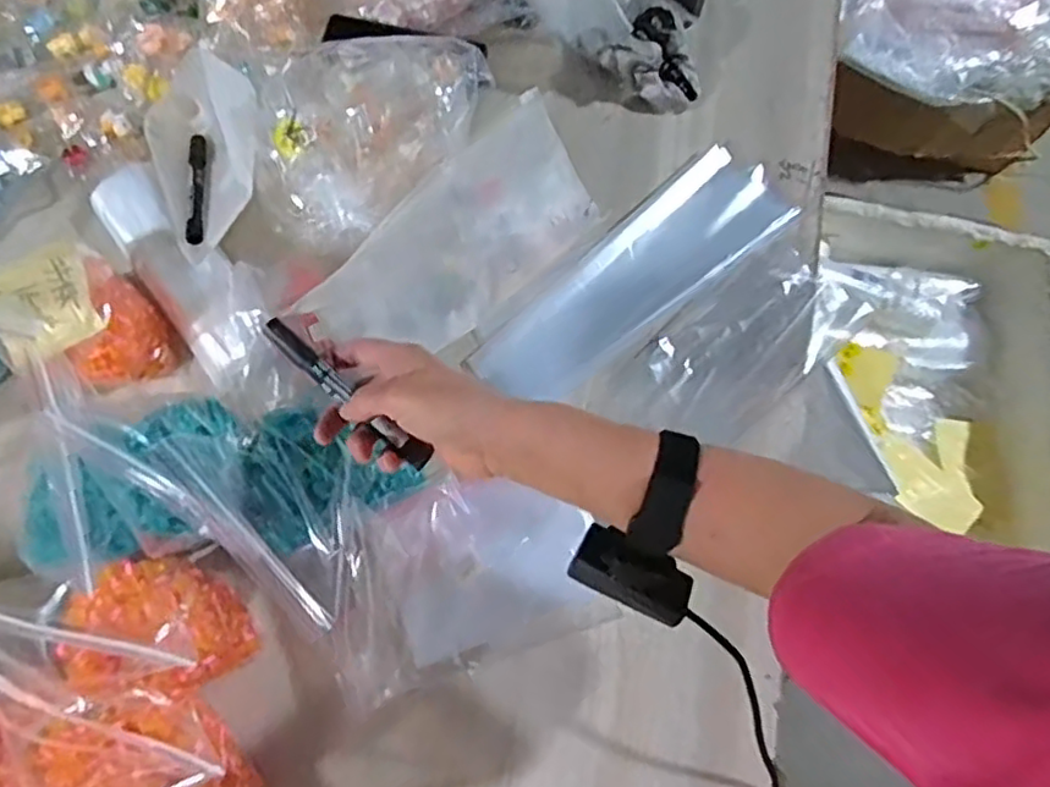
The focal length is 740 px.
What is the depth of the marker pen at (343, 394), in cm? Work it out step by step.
Edge pixels: (264, 324), (428, 463)
Actual size parallel to the image plane ≈ 13.7 cm
Apparent size = √((428 - 264)² + (463 - 324)²) = 215 px
Depth = focal length × actual size / apparent size = 740 × 13.7 / 215 = 47.2 cm
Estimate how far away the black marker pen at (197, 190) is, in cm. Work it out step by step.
Edge pixels: (200, 134), (196, 245)
Actual size parallel to the image plane ≈ 10.0 cm
Apparent size = √((200 - 196)² + (245 - 134)²) = 111 px
Depth = focal length × actual size / apparent size = 740 × 10.0 / 111 = 66.7 cm
